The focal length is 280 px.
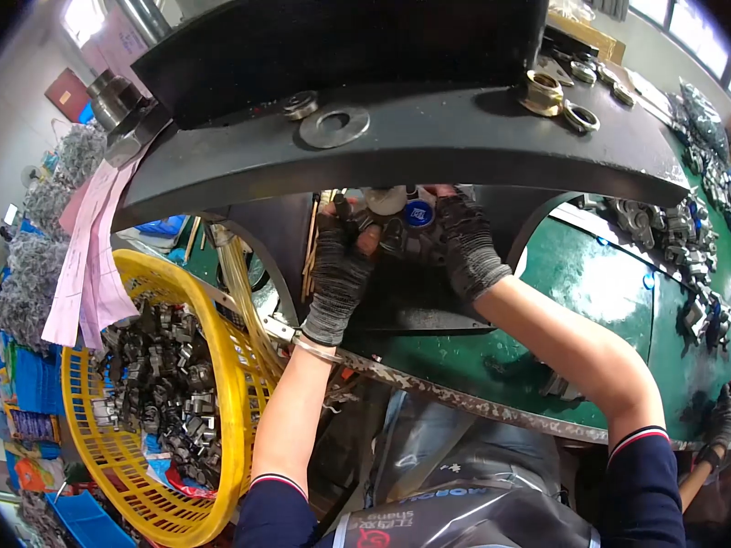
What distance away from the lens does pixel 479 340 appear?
309mm

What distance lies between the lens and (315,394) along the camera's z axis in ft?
0.916

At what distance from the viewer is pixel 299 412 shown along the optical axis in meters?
0.261

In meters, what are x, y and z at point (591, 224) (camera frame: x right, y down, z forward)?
(0.347, -0.080, 0.324)

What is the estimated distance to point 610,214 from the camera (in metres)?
0.327

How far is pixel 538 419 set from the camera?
10.10 inches

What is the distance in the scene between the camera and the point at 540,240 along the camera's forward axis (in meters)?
0.335

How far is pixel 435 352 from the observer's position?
1.033ft

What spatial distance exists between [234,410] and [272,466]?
0.246ft

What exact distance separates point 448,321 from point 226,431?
0.280 m

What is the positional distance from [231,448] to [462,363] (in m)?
0.282

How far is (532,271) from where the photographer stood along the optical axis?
0.325m

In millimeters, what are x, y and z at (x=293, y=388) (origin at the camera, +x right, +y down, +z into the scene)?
(-73, 115, 261)

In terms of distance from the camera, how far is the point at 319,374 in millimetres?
279

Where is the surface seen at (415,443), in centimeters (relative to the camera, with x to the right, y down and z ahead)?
(8.4, 28.3, 40.4)
